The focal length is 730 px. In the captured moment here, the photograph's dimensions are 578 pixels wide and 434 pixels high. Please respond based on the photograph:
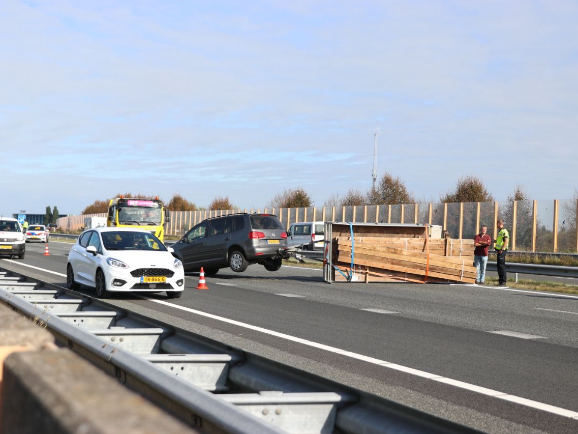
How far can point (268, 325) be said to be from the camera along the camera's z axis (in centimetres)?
1157

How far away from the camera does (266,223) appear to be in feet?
72.7

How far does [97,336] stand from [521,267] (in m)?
18.7

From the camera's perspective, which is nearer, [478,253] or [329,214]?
[478,253]

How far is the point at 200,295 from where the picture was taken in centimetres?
1638

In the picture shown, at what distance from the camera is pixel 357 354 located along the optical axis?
9.01m

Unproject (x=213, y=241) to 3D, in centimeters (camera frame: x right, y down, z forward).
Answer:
(-233, 77, 2244)

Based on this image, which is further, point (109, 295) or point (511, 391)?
point (109, 295)

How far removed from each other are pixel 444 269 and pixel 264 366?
16.8 meters

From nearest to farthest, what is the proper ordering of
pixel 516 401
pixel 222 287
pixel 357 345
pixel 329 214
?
pixel 516 401, pixel 357 345, pixel 222 287, pixel 329 214

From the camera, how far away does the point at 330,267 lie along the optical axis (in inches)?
812

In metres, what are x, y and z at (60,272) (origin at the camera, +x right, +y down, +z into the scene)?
(-7.34, 1.79, 23.22)

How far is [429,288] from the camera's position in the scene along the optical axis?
19.5 meters

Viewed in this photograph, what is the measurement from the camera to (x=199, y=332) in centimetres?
1057

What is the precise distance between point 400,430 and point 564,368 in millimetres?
5916

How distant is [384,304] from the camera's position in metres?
15.3

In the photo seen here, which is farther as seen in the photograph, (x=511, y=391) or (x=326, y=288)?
(x=326, y=288)

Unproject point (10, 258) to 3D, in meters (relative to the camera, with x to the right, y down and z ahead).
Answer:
(-12.17, 1.82, 31.59)

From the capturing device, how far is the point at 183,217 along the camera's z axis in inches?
2689

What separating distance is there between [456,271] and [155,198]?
1543 centimetres

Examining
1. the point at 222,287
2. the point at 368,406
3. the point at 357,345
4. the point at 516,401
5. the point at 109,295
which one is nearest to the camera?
the point at 368,406

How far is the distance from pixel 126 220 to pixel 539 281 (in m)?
16.6

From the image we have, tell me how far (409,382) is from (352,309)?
6.71 meters
